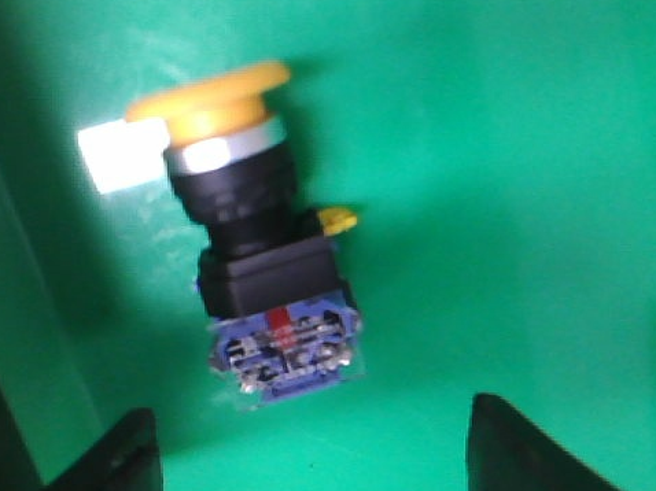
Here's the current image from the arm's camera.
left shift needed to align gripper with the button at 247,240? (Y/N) Y
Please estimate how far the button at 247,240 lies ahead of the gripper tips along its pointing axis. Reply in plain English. Ignoring sideways offset, the button at 247,240 is ahead of the fingertips along the approach axis by 1.7 in.
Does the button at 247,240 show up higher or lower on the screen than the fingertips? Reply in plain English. The button at 247,240 is higher in the image.
